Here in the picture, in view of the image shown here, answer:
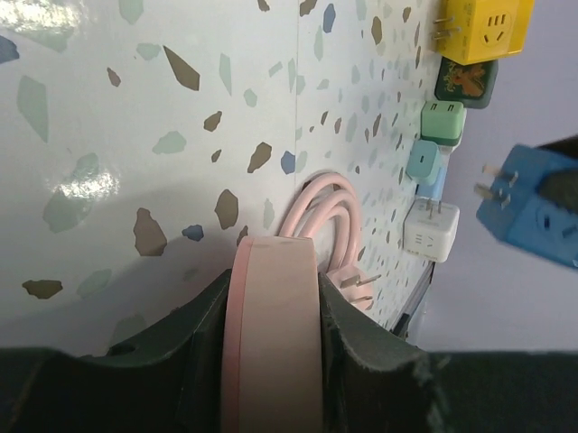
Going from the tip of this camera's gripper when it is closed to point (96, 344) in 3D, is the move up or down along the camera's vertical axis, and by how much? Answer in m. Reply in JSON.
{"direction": "down", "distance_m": 0.018}

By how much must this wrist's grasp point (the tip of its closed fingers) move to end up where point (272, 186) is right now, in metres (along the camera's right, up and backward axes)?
(-0.003, 0.042, -0.035)

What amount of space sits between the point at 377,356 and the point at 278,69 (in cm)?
13.9

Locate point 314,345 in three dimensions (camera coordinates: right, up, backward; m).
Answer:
(0.005, -0.034, -0.096)

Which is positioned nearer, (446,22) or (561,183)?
(561,183)

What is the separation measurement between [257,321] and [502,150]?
65.2 cm

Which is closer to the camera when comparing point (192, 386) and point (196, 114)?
point (192, 386)

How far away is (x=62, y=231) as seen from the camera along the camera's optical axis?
3.93 inches

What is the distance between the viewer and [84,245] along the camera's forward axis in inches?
4.19

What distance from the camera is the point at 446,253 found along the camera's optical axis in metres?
0.45

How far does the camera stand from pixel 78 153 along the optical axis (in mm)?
98

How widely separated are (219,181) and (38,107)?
0.231ft

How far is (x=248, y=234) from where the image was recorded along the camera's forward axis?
6.93 inches

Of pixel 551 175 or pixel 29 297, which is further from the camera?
pixel 551 175

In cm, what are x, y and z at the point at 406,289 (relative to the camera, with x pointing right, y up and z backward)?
(18.7, -11.6, -58.5)

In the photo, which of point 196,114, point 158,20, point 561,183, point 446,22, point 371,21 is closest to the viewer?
point 158,20

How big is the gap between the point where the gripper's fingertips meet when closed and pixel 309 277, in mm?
42

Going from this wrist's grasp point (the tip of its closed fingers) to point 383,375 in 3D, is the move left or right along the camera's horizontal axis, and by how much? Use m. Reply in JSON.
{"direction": "right", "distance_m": 0.019}

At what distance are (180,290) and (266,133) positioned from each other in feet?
0.27

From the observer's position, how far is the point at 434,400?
0.110 ft

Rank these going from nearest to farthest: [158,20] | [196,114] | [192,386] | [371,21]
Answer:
[192,386]
[158,20]
[196,114]
[371,21]

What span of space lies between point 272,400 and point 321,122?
16.0 centimetres

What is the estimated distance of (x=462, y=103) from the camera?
0.41m

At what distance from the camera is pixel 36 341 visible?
0.332 feet

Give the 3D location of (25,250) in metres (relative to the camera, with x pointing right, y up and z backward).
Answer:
(-0.072, -0.008, -0.093)

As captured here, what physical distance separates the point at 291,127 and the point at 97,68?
0.10m

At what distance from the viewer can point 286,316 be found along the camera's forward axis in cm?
9.9
